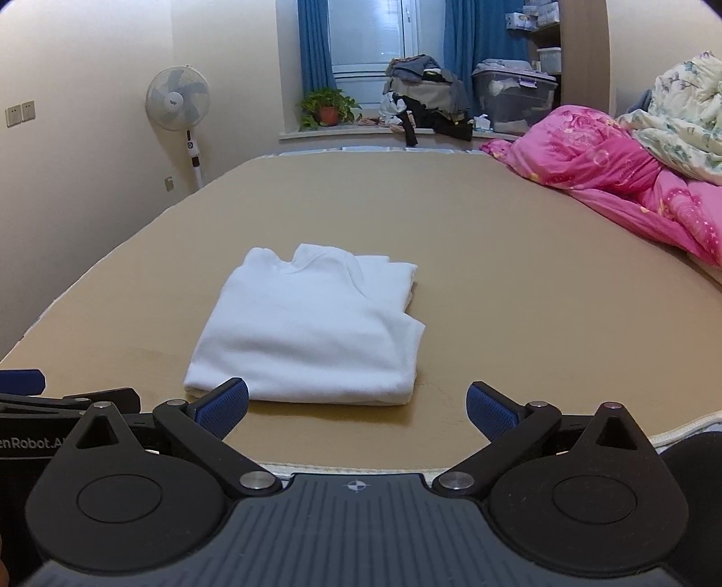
Is the orange pot at (x=326, y=109) at a shallower depth than the bright pink flowery quilt at (x=623, y=180)? (Y/N) Answer: N
From where this photo was taken, how far away is the white standing fan at (x=178, y=99)? Answer: 5.2 ft
Tell me the distance between the camera and the surface at (x=187, y=46). Answer: 5.4 ft
Report the depth value at the surface at (x=452, y=264). Answer: 1.9 ft
The surface at (x=146, y=217) to the bright pink flowery quilt at (x=623, y=180), how far? Answer: 8.1 ft
Is the surface at (x=537, y=151) nearer than 2 ft to the camera or not? (Y/N) Answer: N
The surface at (x=364, y=190) is how far from the camera? Answer: 3.1 ft
